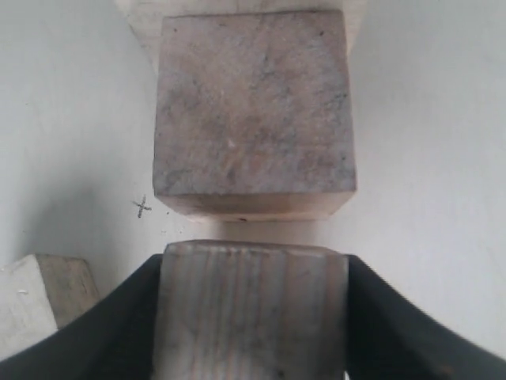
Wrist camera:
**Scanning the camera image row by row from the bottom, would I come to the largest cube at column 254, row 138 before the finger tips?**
Nope.

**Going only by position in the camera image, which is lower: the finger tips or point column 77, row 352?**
Point column 77, row 352.

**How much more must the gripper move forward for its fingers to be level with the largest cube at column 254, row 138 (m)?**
0.012

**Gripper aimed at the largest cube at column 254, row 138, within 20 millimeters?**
Nope.

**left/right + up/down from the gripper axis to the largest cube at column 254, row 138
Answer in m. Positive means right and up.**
(0.001, 0.041)

